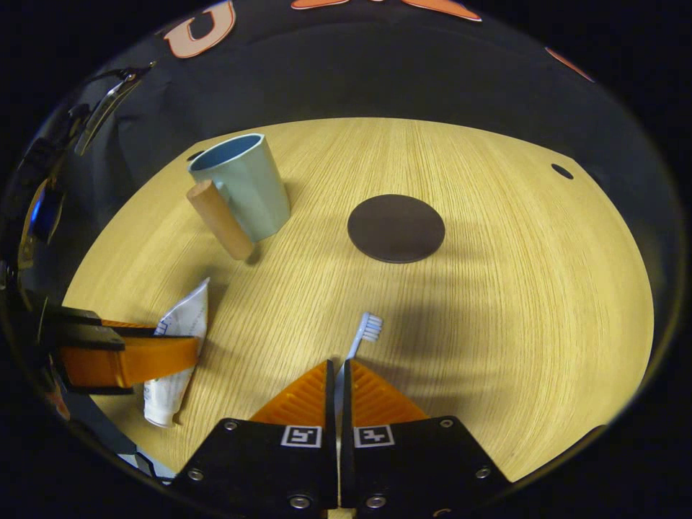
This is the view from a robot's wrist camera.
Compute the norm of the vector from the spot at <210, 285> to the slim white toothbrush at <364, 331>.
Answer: Around 14.5 centimetres, point to point.
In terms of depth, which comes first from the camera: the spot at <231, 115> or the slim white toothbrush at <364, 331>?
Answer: Looks like the slim white toothbrush at <364, 331>.
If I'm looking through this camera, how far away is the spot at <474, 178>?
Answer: I'd say 24.3 centimetres.
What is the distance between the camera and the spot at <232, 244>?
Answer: Somewhere near 16.1 centimetres.
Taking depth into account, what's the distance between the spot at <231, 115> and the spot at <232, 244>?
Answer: Estimated: 56.4 centimetres.
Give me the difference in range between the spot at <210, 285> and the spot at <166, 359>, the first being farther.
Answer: By about 8.3 centimetres.
